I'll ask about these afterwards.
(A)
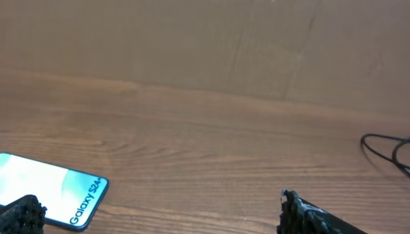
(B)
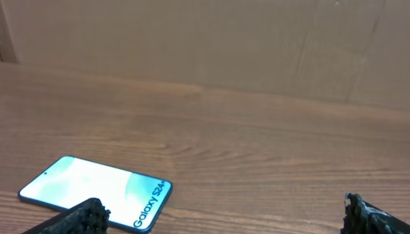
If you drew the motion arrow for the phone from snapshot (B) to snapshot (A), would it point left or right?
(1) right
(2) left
(2)
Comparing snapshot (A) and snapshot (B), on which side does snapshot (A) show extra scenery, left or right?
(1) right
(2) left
(1)
